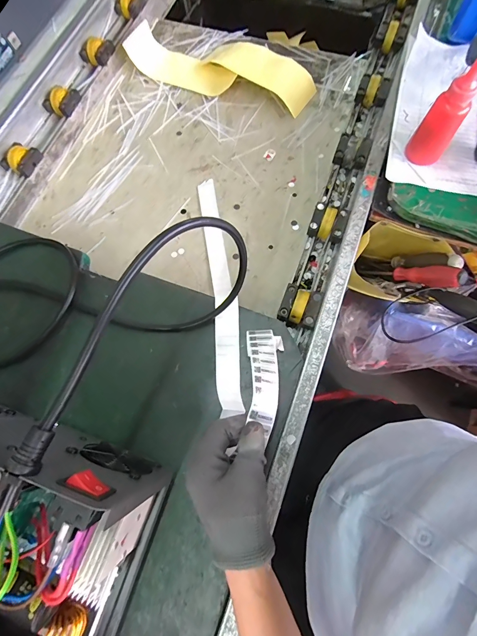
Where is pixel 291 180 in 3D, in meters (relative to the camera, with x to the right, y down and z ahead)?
(0.097, -0.252, 0.568)

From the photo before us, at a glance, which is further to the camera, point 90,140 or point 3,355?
point 90,140

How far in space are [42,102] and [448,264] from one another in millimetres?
774

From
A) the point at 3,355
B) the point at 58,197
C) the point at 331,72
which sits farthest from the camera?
the point at 331,72

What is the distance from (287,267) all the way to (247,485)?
0.356m

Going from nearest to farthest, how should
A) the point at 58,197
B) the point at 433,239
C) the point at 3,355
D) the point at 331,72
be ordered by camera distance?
the point at 3,355 < the point at 433,239 < the point at 58,197 < the point at 331,72

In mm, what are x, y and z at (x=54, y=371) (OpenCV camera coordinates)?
(-230, 67, 387)

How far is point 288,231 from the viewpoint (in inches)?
21.00

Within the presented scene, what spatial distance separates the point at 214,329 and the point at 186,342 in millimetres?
39

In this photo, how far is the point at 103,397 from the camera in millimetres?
382

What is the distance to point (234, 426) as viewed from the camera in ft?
0.937

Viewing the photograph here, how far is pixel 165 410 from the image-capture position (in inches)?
14.64

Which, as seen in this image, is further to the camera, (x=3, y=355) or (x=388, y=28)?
(x=388, y=28)

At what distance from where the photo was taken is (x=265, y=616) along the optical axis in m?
0.238

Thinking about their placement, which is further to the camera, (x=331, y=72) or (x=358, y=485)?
(x=331, y=72)

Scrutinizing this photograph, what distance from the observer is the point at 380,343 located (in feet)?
2.584

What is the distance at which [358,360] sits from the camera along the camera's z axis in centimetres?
86.0

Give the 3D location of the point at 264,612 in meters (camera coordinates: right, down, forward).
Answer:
(0.020, 0.227, 0.238)

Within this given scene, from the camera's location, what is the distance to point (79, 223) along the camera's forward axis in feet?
1.854

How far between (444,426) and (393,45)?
0.706 m

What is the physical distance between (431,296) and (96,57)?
793 millimetres

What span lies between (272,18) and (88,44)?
601 millimetres

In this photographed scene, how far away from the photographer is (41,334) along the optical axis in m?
0.414
